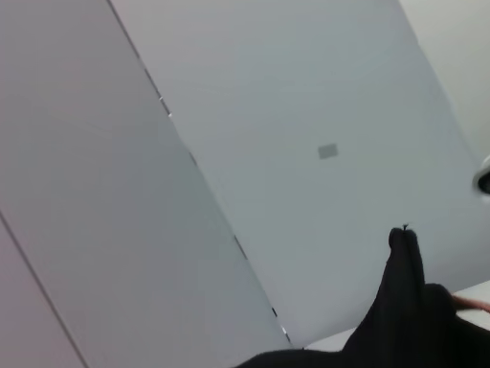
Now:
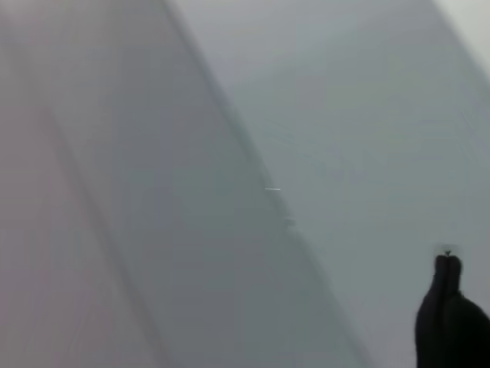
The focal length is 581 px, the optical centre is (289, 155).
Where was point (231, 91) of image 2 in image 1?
out of view
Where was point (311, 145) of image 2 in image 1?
[199, 38]
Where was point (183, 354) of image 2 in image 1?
[70, 270]
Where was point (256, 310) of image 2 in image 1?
[146, 216]
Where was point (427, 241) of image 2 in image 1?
[315, 140]
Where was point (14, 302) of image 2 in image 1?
out of view
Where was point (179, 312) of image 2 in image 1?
[63, 227]
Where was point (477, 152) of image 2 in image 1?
[368, 53]
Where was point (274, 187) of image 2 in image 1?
[158, 83]
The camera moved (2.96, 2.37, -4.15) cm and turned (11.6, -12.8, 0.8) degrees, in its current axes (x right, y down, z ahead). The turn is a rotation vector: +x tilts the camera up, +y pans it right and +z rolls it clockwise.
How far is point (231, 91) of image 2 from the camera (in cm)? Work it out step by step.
Same point in image 1: out of view, so can't triangulate
Depth: about 100.5 cm
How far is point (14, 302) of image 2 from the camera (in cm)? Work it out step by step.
Same point in image 1: out of view, so can't triangulate
Depth: about 48.2 cm
